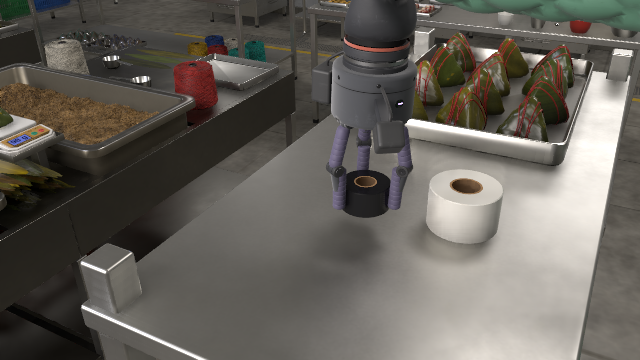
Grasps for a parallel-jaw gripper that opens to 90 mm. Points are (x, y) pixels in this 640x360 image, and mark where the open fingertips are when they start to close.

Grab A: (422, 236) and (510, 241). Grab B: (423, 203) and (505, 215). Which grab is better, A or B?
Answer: B

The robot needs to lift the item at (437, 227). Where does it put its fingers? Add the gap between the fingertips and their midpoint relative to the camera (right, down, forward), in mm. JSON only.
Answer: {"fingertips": [[423, 204], [505, 215]], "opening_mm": 90, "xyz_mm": [162, 34, 645]}

